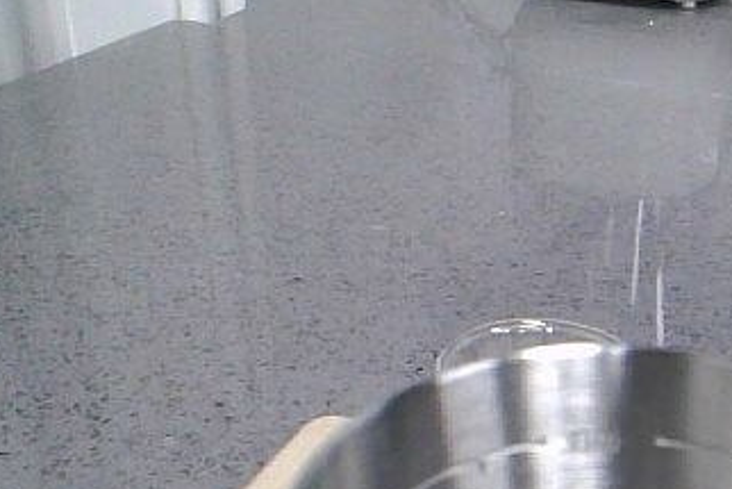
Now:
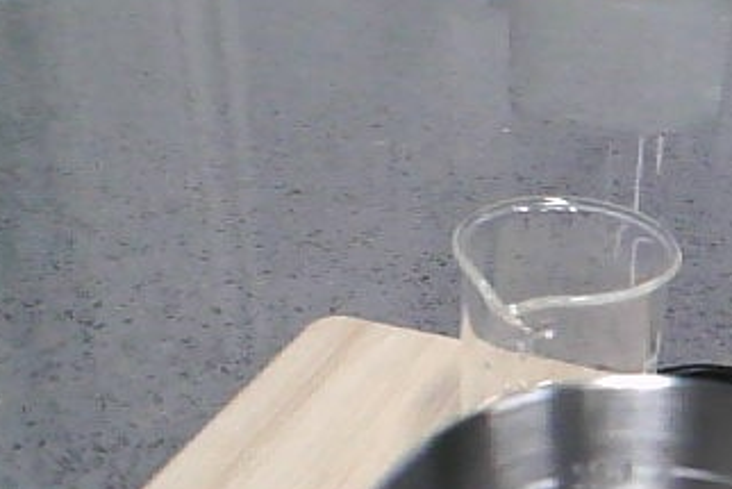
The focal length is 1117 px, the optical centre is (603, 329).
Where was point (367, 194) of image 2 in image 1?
[366, 281]
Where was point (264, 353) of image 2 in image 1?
[263, 449]
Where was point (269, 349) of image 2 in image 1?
[268, 444]
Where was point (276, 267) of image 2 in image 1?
[276, 358]
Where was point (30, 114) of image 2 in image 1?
[45, 199]
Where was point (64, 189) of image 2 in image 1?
[76, 278]
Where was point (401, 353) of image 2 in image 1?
hidden
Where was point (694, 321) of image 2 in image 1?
hidden
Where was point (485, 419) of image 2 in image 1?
moved
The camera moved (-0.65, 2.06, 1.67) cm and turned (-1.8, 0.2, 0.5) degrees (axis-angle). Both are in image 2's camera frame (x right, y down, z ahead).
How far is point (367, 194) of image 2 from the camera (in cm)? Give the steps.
Match in image 1: (366, 281)
Lens distortion: small
With the camera's turn undone = (366, 281) rotated by (1.8, -0.2, -0.5) degrees = (361, 248)
Disparity in y = 248 - 194 = 54 px
Pixels from centre = 248 - 329 = -81 px
Depth = (focal length × move down - pixels from centre × move ahead) / disparity = (1117 × 2.06 - (-81) × 1.67) / 54 = (2301.02 - (-135.27)) / 54 = 2436.29 / 54 = 45.1 cm
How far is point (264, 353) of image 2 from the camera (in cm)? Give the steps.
Match in image 1: (263, 449)
Lens distortion: small
With the camera's turn undone = (263, 449) rotated by (1.8, -0.2, -0.5) degrees = (261, 417)
Disparity in y = 417 - 353 = 64 px
Pixels from centre = 417 - 329 = 88 px
Depth = (focal length × move down - pixels from centre × move ahead) / disparity = (1117 × 2.06 - 88 × 1.67) / 64 = (2301.02 - 146.96) / 64 = 2154.06 / 64 = 33.7 cm
